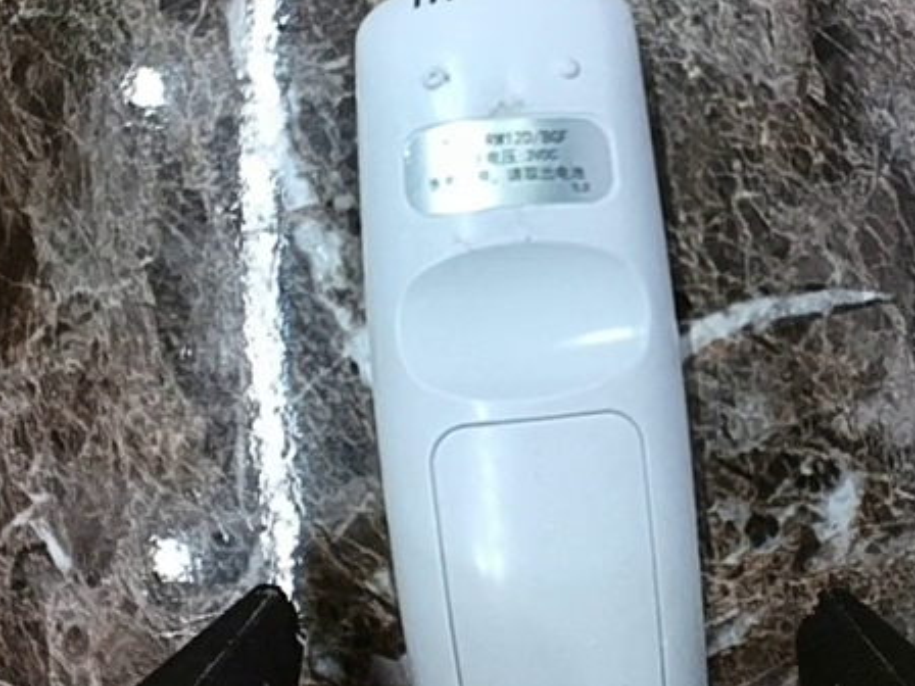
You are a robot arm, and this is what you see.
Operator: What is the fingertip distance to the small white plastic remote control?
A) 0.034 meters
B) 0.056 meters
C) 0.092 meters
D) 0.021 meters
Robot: A
